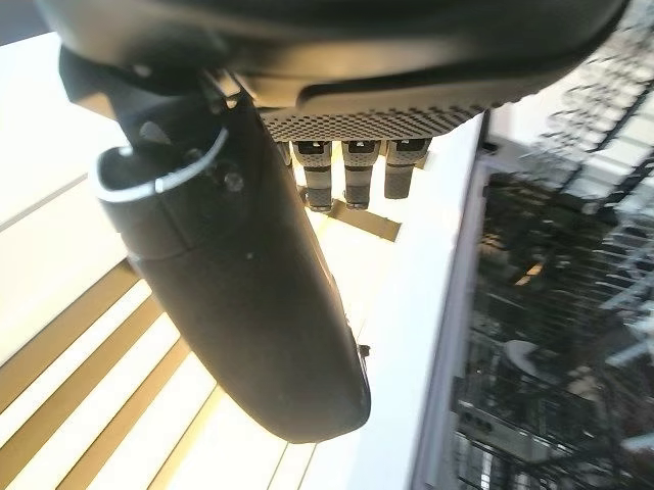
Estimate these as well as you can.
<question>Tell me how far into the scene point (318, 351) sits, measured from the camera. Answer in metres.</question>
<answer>0.070 m</answer>
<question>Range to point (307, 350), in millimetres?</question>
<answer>68 mm</answer>
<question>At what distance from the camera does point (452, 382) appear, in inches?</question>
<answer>9.8 in</answer>
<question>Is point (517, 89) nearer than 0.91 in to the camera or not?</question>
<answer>no</answer>
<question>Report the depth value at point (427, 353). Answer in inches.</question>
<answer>10.5 in</answer>
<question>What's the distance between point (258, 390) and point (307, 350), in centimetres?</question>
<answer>1.6 cm</answer>
